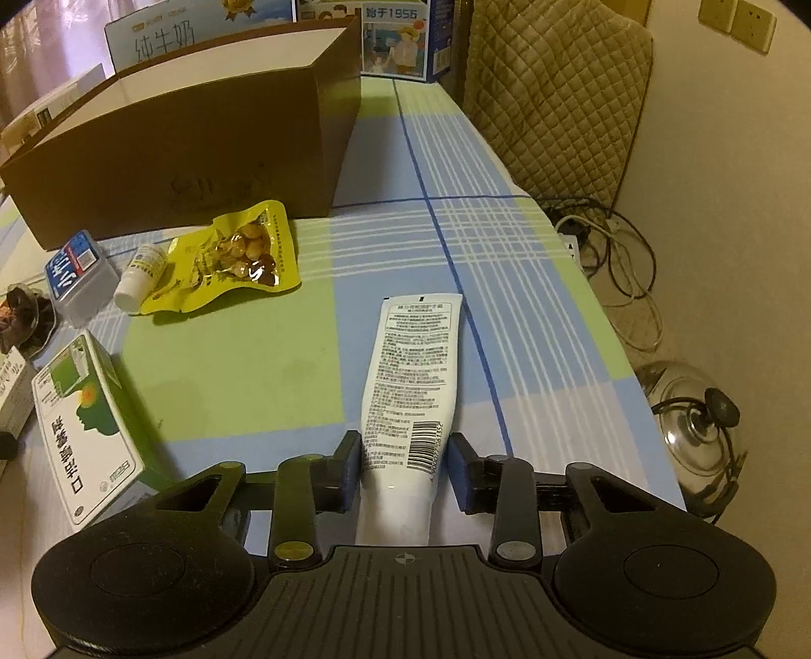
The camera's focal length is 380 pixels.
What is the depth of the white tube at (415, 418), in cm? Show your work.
Real span ~ 3.7 cm
Opposite edges: (361, 415), (452, 421)
Apparent span = sqrt((452 - 361)**2 + (421 - 415)**2) = 91 px
Depth = focal length * real span / apparent span = 380 * 3.7 / 91 = 15.5 cm
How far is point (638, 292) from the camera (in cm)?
67.2
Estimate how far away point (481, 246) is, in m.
0.251
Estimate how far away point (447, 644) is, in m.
0.038
